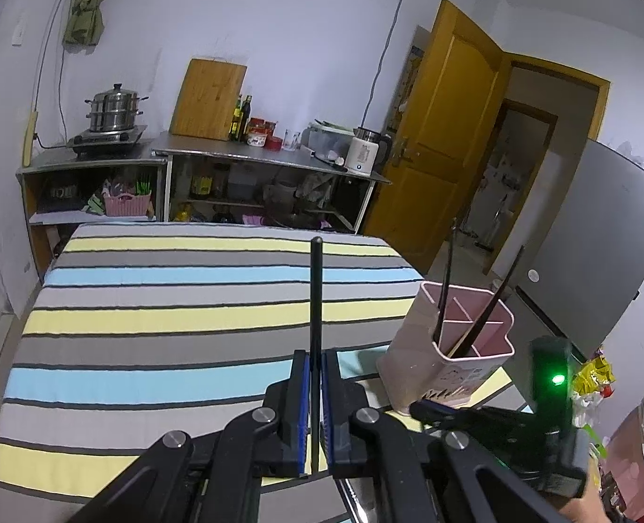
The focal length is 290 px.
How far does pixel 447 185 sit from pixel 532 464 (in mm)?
1983

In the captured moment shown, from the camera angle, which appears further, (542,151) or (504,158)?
(504,158)

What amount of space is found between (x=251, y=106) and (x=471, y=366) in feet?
5.24

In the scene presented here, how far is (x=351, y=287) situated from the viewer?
1.756 feet

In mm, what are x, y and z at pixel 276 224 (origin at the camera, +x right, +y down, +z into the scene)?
(-230, -190, 1459)

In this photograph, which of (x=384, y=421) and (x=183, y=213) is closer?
(x=384, y=421)

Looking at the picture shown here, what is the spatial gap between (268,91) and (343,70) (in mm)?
475

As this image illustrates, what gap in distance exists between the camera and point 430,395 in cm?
30.6

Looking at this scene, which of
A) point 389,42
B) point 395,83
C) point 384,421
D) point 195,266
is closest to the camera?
point 384,421

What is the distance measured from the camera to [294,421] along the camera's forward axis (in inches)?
2.90

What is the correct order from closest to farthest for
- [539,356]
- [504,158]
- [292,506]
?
[539,356]
[292,506]
[504,158]

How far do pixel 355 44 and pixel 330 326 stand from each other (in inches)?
68.10

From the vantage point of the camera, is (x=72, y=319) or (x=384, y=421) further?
(x=72, y=319)

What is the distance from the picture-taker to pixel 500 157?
10.302 ft

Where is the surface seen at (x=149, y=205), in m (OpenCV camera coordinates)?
(-0.738, -0.254, 1.064)

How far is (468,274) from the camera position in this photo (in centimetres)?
270.3

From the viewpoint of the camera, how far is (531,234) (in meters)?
2.40

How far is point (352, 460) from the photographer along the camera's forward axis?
6.2cm

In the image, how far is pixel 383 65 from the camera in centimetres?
151.7

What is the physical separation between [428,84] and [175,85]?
136.8cm

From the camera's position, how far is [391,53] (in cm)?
147.4

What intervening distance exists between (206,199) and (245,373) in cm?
134.5

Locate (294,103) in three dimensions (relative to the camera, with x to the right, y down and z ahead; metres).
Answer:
(-0.155, -0.924, 1.490)
